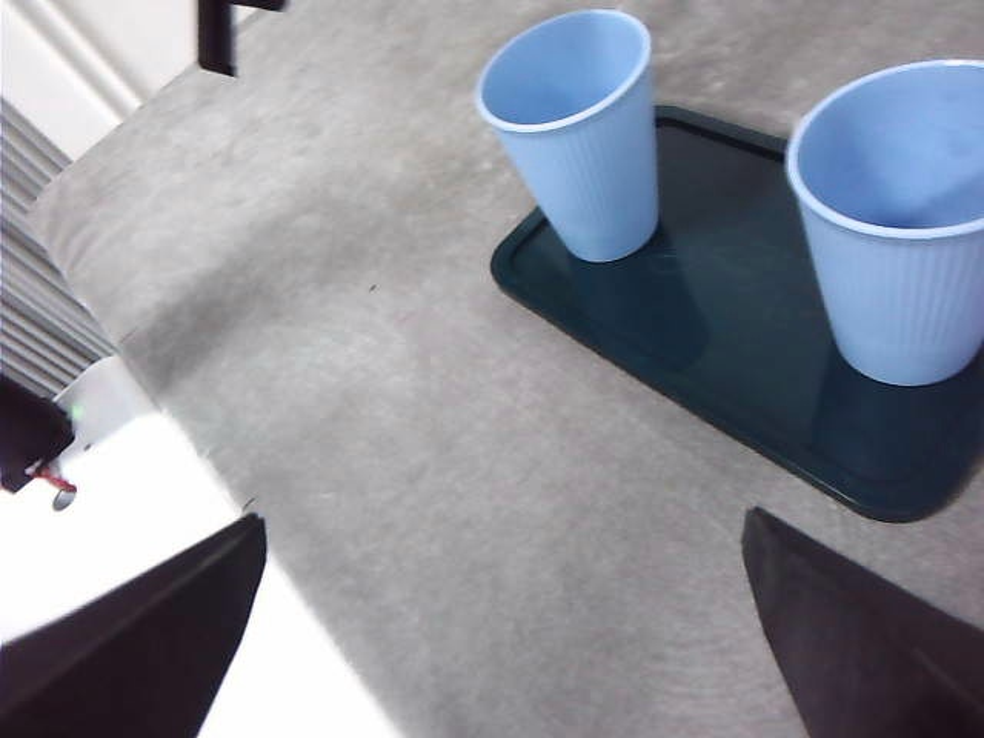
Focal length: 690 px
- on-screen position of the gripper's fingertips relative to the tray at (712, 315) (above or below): below
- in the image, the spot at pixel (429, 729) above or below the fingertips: below
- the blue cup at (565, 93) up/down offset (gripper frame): 7cm up
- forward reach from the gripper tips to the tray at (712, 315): 23cm
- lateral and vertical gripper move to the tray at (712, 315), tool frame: 10cm right and 3cm down
